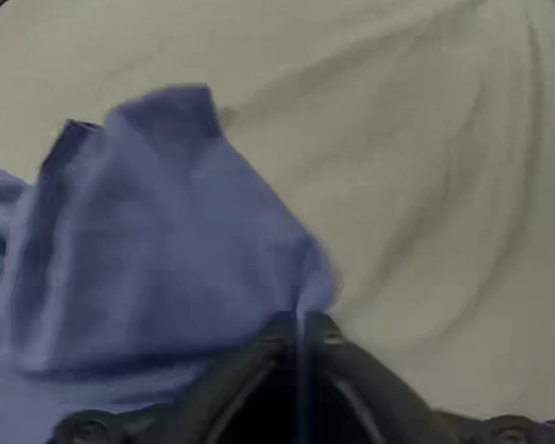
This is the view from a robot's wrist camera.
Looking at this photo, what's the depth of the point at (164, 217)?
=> About 13.4 cm
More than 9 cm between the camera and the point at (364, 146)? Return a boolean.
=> True
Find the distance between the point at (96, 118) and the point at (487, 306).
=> About 26.8 cm
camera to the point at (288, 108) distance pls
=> About 16.8 cm
